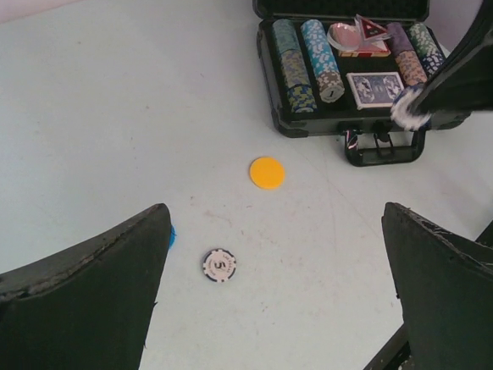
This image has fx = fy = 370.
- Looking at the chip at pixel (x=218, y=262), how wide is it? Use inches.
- 1.5 in
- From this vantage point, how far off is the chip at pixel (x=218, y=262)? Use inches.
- 17.6 in
